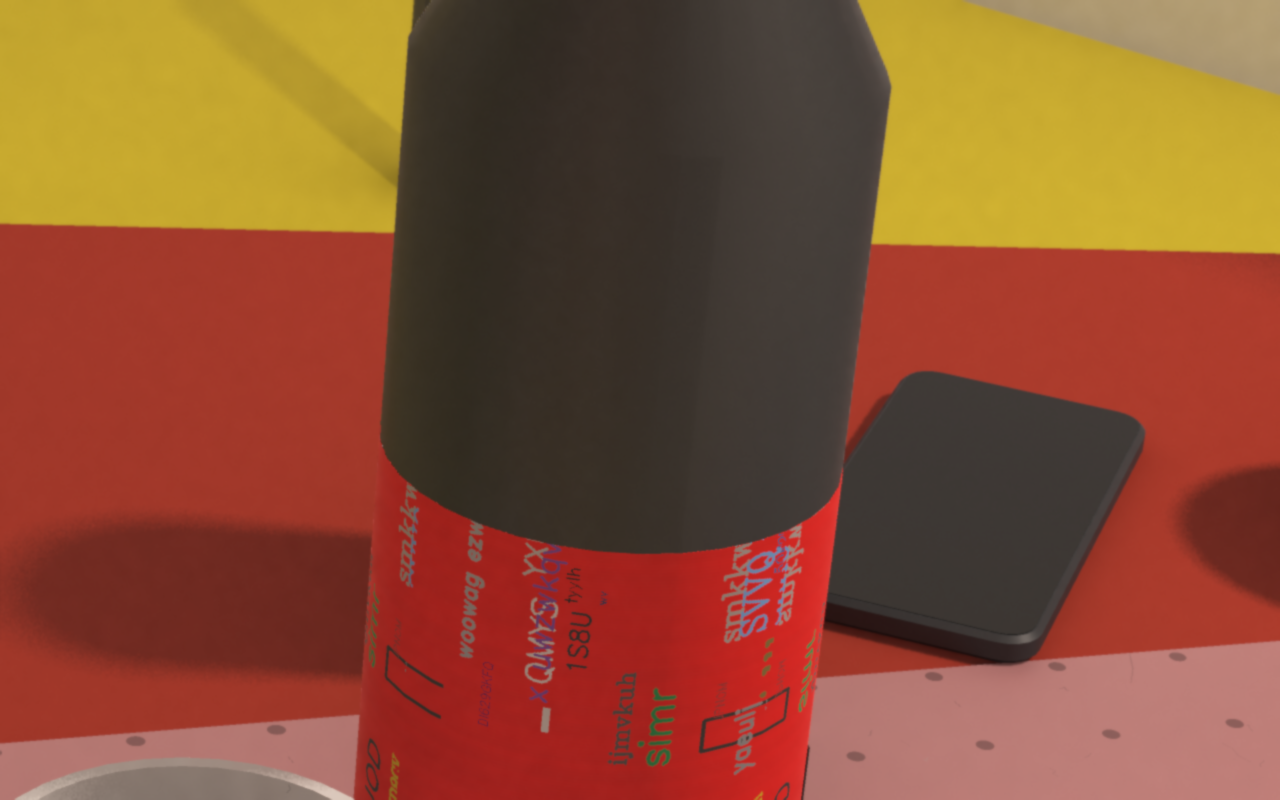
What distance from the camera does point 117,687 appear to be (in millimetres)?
952

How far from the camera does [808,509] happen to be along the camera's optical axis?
723mm

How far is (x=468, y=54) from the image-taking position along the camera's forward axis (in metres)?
0.69

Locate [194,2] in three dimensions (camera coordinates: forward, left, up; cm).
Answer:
(405.9, 46.0, 41.1)

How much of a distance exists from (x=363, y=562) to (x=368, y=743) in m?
0.27

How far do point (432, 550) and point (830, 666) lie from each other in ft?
0.95

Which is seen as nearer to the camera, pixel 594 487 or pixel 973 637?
pixel 594 487

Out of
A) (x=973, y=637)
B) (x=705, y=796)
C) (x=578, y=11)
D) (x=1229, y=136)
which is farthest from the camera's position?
(x=1229, y=136)

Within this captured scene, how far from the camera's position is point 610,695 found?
2.354 feet

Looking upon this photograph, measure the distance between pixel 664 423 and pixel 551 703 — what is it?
0.06 m

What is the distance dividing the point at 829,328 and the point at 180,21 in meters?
3.36

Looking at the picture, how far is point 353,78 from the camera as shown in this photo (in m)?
3.91

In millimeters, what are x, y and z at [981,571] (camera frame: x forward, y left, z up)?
(1030, -90, -45)

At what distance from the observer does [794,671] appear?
0.74 metres

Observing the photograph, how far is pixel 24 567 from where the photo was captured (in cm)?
100.2

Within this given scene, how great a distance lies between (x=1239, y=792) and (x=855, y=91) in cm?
32.2

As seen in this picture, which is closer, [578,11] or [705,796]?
[578,11]

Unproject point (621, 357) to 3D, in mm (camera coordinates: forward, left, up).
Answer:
(688, 3, 7)

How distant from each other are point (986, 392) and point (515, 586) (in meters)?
0.44

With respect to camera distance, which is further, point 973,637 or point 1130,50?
point 1130,50

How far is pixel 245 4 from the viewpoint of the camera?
406.8 centimetres

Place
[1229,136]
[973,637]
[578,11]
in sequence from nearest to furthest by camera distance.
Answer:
[578,11]
[973,637]
[1229,136]

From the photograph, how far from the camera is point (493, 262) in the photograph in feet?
2.26
